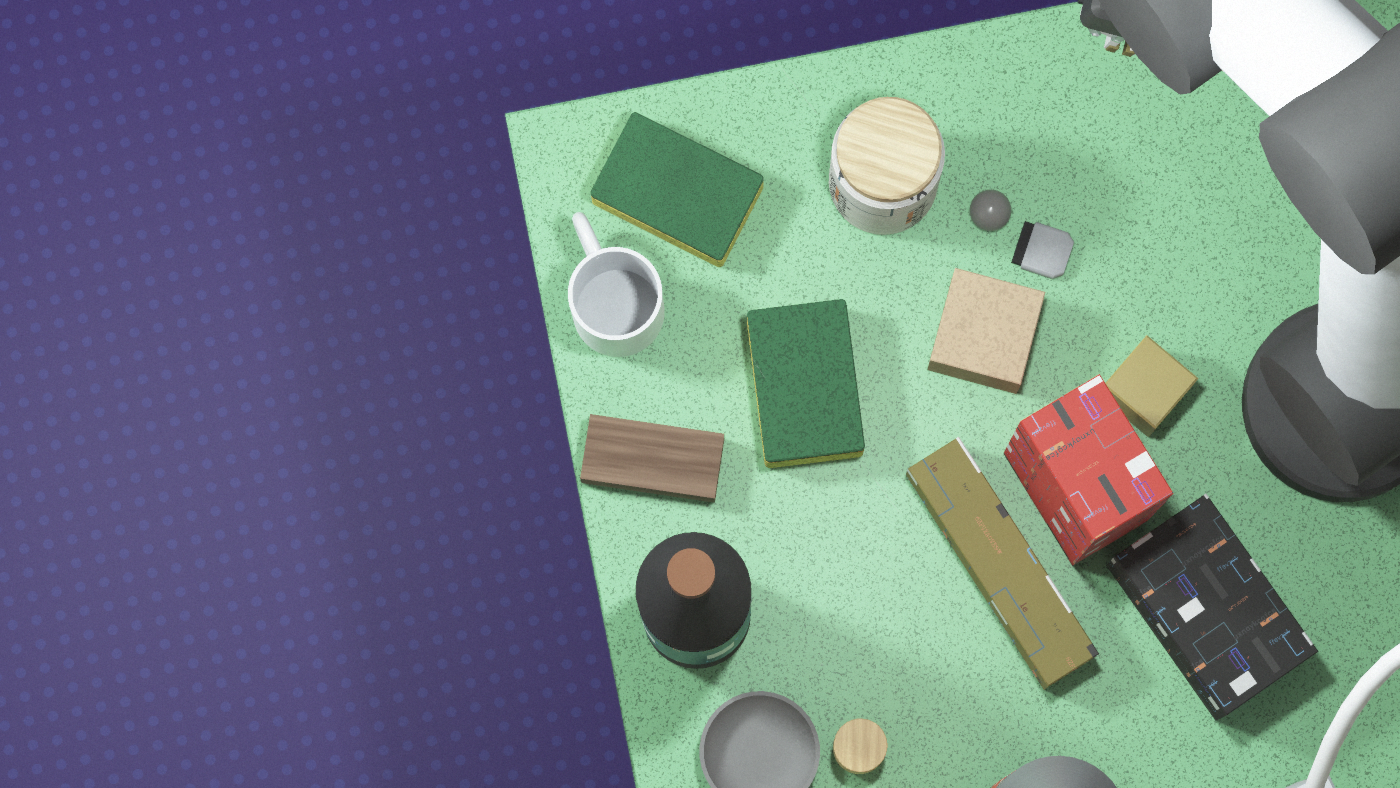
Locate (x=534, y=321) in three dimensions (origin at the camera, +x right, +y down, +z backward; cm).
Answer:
(-15.6, -6.8, -350.3)

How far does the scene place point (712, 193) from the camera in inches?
103.41

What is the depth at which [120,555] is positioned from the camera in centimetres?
347.5

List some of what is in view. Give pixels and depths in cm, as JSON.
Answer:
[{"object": "sponge", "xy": [677, 189], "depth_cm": 262.7}]

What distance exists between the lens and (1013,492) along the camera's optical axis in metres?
2.626

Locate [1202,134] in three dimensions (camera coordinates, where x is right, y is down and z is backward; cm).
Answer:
(36.0, -18.6, -266.3)

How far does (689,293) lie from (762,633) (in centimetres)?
24.8

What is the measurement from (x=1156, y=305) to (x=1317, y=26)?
556mm

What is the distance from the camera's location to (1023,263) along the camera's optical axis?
8.662ft

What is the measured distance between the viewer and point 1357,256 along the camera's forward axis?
210.0 cm

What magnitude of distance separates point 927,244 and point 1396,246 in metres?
0.622

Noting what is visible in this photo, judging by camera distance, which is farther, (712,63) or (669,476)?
(712,63)

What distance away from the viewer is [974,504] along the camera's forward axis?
258.8 cm

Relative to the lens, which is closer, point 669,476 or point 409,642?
point 669,476

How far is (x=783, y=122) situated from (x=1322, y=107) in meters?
0.665

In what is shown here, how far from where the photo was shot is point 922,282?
2.649m

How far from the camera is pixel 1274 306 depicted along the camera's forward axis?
2644mm
